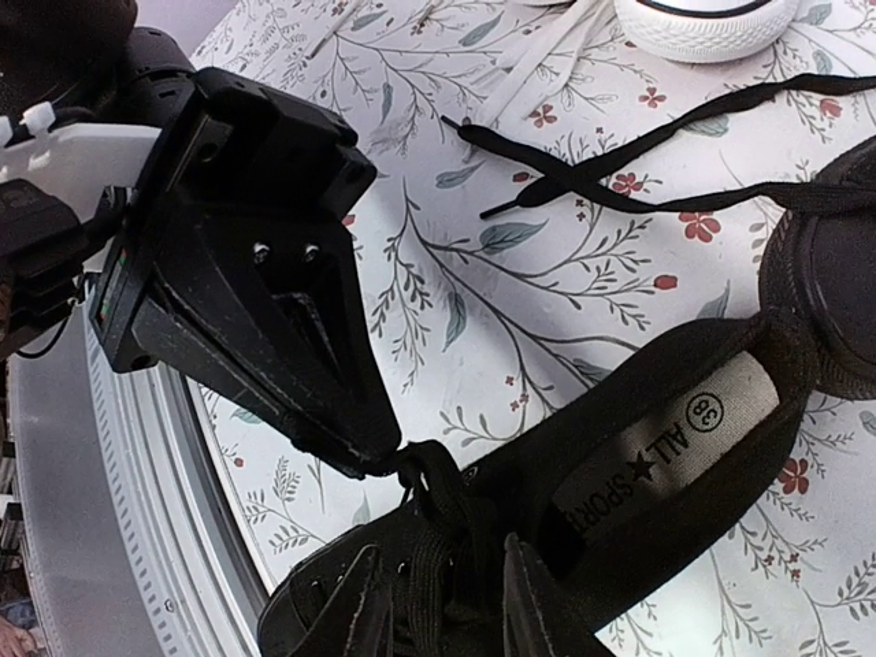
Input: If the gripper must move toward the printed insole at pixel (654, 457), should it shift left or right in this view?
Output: right
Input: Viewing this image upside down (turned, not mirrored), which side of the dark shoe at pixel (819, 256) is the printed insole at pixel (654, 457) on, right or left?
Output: right
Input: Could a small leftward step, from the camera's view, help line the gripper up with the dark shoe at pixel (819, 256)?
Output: no
